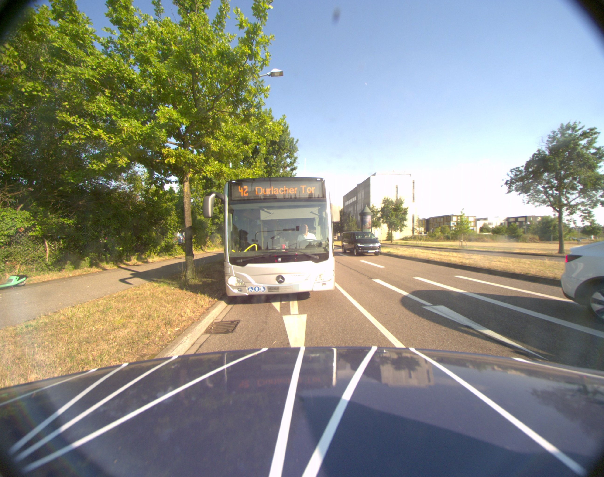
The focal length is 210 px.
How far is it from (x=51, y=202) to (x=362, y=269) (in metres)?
13.2

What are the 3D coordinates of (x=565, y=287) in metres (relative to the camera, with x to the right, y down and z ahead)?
(4.76, 0.84, 3.85)

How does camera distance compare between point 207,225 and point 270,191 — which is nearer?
point 207,225

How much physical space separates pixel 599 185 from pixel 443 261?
14899 mm

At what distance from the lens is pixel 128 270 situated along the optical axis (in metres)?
9.49

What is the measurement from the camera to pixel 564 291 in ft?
12.8

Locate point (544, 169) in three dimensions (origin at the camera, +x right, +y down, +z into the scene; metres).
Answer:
(19.45, -5.70, 17.07)

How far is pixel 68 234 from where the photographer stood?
26.2 ft

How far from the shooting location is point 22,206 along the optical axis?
6.75 meters

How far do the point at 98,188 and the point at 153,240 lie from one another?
4.81 meters

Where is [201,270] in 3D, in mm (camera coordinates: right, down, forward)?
(-4734, 1397, 9916)

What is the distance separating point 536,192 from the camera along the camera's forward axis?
20195 millimetres

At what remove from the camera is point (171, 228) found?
14.0 metres

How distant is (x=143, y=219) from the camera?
1146 centimetres

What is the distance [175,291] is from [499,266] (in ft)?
41.7

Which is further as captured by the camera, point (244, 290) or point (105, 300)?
point (105, 300)

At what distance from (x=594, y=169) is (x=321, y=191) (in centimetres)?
2538

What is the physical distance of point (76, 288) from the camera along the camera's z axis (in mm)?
6370

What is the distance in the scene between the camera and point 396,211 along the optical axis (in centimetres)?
4761

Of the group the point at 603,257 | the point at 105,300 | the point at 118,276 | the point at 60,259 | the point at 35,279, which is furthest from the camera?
the point at 118,276

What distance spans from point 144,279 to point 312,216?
697 cm

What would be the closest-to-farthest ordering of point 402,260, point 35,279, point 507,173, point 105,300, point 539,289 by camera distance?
1. point 105,300
2. point 539,289
3. point 35,279
4. point 402,260
5. point 507,173

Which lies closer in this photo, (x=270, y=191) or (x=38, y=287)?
(x=270, y=191)
